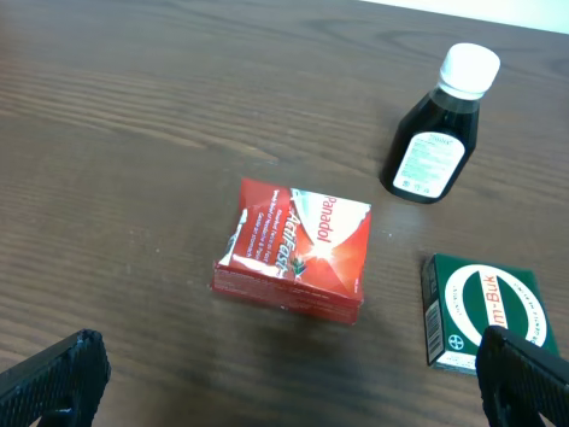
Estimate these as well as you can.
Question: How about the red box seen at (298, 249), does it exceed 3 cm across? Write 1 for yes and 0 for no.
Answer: 1

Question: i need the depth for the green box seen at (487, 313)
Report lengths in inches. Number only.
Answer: 8.4

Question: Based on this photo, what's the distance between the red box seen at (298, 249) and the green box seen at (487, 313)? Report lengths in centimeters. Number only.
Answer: 11.0

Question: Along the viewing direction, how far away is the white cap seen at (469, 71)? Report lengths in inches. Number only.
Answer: 8.9

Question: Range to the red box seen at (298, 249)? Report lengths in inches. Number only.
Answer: 8.8

